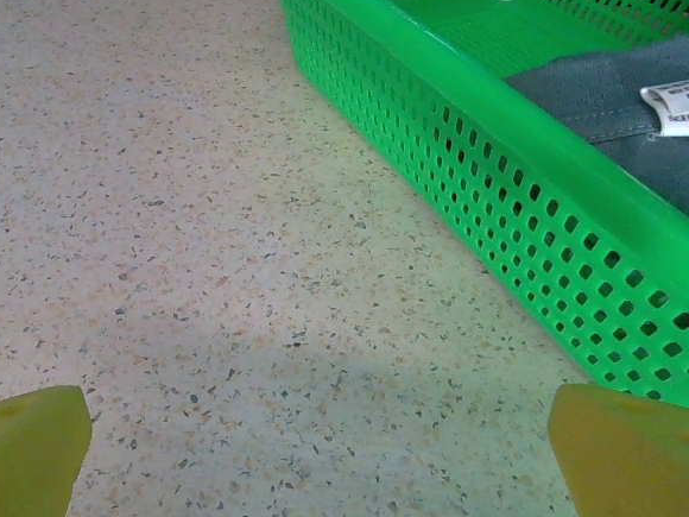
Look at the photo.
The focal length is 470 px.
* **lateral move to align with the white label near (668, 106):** right: 9.5 cm
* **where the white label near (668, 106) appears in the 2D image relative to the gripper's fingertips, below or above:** above
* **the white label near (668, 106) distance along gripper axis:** 5.9 cm
